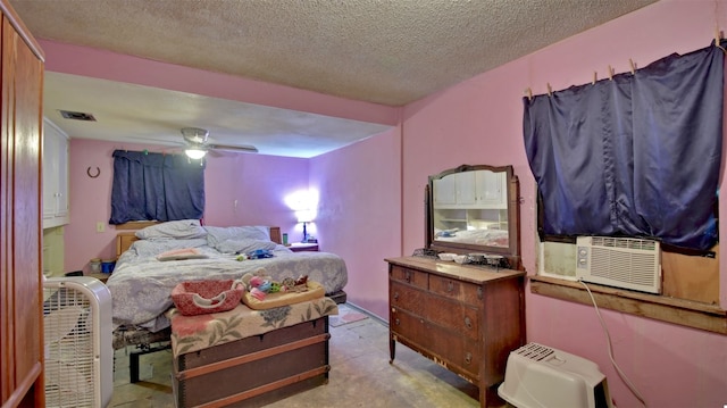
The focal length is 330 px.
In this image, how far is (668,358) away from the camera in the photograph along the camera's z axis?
5.49 feet

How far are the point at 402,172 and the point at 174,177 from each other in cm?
315

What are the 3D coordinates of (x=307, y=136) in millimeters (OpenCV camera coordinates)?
(-668, -796, 3920)

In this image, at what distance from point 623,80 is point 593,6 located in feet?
1.40

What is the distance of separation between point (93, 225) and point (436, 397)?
434 centimetres

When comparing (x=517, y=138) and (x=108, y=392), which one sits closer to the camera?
(x=108, y=392)

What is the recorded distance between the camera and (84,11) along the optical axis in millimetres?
1748

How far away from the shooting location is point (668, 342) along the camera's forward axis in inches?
65.9

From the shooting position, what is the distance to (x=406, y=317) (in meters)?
2.61

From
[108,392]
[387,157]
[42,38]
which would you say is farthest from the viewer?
[387,157]

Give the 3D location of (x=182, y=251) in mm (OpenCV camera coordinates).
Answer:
(-1895, 499, 3451)

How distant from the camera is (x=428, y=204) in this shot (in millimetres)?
3061

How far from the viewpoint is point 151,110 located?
9.42 feet

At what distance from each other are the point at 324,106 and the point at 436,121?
41.0 inches

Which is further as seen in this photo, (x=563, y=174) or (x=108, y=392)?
(x=563, y=174)

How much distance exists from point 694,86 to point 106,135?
513 cm

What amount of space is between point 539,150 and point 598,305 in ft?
3.31

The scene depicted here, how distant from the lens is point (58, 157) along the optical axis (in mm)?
3439

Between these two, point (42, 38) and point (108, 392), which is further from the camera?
point (42, 38)

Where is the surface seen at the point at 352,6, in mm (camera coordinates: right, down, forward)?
(-56, -1019, 1700)

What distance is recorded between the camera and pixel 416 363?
2.74 metres

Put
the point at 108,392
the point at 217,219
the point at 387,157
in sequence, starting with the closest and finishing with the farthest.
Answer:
the point at 108,392
the point at 387,157
the point at 217,219

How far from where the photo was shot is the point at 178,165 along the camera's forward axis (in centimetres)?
453
